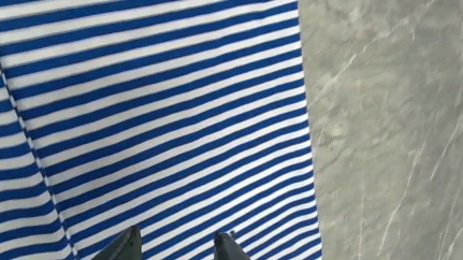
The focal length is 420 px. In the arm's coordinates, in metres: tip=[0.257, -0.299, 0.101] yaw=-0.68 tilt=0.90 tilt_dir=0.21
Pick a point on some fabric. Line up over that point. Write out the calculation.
Fabric: at (147, 46)
Where the gripper would land: (79, 193)
Offset right in the picture ≈ 0.040 m
Offset up in the picture ≈ 0.073 m
Picture right, in the arm's axes = (cos(yaw), sin(yaw)) = (cos(-0.68), sin(-0.68)) = (0.778, -0.629)
Picture up, in the arm's axes = (-sin(yaw), cos(yaw)) = (0.629, 0.778)
Move = offset right × picture right + offset up × picture up = 0.040 × (0.778, -0.629) + 0.073 × (0.629, 0.778) = (0.077, 0.032) m
Goal = tip + move = (0.257, -0.299) + (0.077, 0.032) = (0.334, -0.267) m
Length of the move = √(0.077² + 0.032²) = 0.083 m
Already lined up (within 0.02 m)? 0.083 ≥ 0.02, so no
